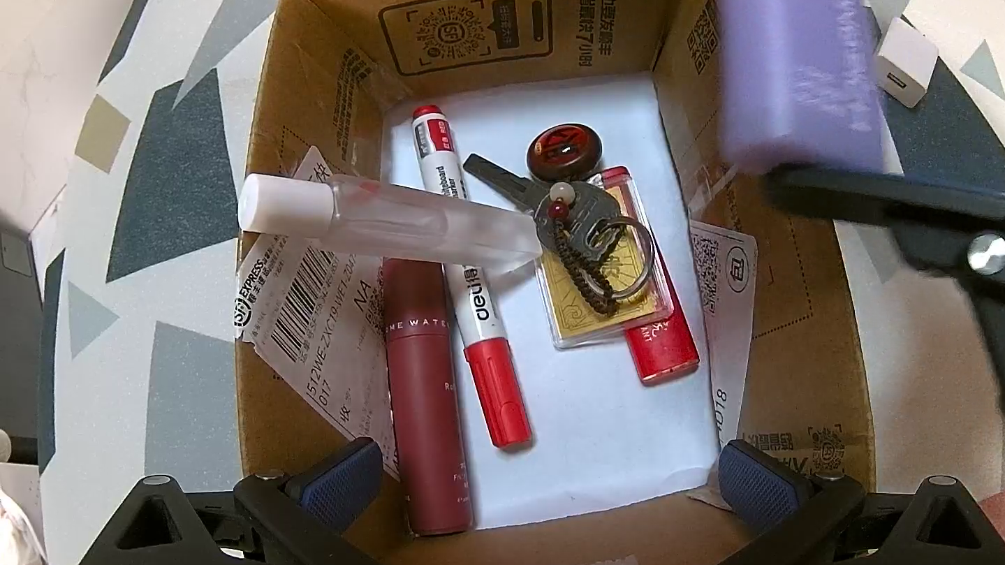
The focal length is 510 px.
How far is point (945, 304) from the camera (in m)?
0.201
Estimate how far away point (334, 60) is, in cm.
17.5
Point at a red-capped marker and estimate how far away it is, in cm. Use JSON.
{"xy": [468, 290], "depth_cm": 20.3}
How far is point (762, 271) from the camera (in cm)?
15.7
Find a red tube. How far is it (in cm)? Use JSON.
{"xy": [661, 332], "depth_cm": 20.0}
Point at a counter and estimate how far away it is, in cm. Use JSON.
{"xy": [175, 143], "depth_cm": 24.0}
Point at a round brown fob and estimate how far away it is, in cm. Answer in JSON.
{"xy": [563, 153], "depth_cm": 20.9}
